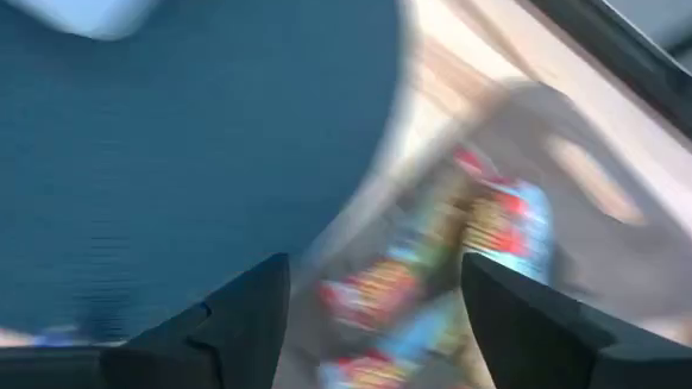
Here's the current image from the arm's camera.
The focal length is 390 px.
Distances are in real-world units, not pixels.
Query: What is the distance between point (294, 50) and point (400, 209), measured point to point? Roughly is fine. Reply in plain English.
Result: I get 126 mm.
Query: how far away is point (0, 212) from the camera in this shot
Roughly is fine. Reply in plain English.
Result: Point (0, 212) sits about 217 mm away.
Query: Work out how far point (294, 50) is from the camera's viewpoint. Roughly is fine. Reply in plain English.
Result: Point (294, 50) sits about 256 mm away.
